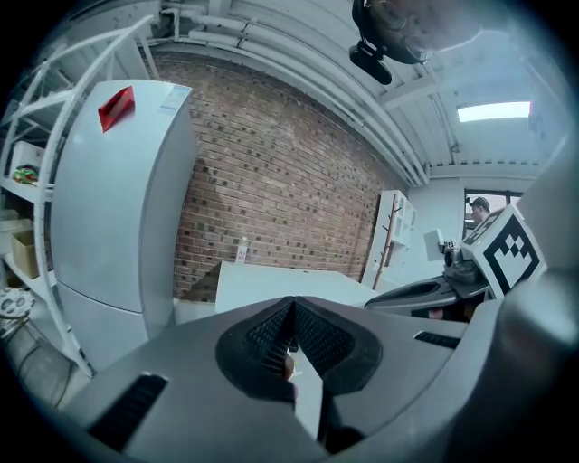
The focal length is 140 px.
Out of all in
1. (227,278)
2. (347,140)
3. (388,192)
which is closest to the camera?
(227,278)

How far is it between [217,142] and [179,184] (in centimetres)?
47.2

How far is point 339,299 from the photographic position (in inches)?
31.22

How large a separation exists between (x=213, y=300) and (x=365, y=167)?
2.210 meters

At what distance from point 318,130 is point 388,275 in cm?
186.5

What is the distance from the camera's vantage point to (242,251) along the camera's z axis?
917mm

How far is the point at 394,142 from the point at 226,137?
6.616 ft

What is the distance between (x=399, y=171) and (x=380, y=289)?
6.895 ft

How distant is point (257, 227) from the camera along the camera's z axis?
1057 millimetres

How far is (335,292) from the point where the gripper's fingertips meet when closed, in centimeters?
93.3

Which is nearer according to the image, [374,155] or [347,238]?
[347,238]

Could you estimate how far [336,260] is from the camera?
59.07 inches

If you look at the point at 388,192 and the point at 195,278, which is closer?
the point at 195,278

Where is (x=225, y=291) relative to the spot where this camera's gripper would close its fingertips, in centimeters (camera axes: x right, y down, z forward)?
(-31.6, 24.2, 47.1)

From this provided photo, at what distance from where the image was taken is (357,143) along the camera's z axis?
1475 mm

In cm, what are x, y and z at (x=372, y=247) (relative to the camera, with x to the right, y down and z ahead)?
(111.7, 24.5, 170.6)

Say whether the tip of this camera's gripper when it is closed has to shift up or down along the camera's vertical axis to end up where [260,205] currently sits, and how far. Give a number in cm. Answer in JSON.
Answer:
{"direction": "up", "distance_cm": 24.0}

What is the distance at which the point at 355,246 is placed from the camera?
5.360 feet

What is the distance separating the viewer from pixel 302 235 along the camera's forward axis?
125.2 centimetres

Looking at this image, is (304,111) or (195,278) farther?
(304,111)

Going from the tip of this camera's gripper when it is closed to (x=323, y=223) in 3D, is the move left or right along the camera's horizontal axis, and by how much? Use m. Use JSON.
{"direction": "right", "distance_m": 0.320}

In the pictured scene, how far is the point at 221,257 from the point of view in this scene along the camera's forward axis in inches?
37.64

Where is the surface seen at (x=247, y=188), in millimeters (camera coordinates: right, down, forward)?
(-327, -311, 985)

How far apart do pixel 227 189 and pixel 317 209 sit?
81.9 cm

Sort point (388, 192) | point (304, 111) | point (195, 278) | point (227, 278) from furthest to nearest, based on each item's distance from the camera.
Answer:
point (388, 192) > point (304, 111) > point (195, 278) > point (227, 278)

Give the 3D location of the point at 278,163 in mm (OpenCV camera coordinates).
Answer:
(-104, -552, 1067)

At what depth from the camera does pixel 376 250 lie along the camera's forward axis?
1639 mm
